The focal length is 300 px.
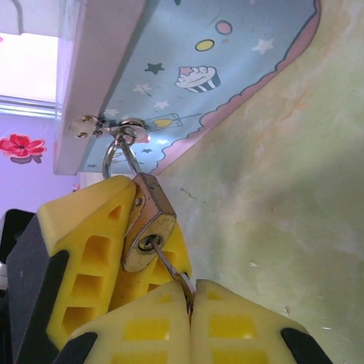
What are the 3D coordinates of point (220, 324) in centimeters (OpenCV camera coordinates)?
(0.9, 3.5, 7.2)

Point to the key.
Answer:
(168,264)

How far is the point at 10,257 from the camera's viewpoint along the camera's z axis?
126 millimetres

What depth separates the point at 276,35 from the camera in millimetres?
98

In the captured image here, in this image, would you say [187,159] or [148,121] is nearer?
[148,121]

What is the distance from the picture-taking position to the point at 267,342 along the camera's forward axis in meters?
0.059

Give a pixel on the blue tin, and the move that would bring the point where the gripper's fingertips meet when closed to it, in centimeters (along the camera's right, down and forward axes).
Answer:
(188, 68), offset (0.0, -7.8, 1.6)

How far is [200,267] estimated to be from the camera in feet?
0.547

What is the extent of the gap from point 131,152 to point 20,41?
665mm

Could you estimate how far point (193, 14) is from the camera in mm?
86

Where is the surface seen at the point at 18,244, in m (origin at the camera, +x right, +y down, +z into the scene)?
(-0.069, 0.026, 0.124)

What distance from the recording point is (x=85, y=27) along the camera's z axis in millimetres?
88

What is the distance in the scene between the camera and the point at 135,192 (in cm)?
11.2

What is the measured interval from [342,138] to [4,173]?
0.807 meters

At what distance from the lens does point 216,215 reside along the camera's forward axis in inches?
6.01

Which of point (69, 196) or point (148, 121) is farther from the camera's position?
point (148, 121)

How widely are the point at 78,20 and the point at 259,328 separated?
0.096 meters

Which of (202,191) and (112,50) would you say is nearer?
(112,50)

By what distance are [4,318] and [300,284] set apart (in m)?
0.120

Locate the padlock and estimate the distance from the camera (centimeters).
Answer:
(145, 227), 10.2 centimeters
